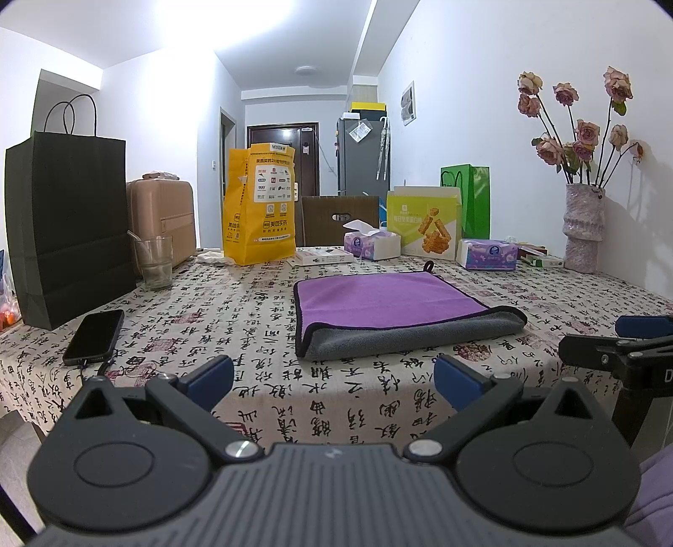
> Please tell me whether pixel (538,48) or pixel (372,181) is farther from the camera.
pixel (372,181)
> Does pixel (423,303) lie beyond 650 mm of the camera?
No.
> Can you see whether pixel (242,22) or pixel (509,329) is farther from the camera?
pixel (242,22)
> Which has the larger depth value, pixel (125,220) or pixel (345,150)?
pixel (345,150)
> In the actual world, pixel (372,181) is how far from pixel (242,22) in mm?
2261
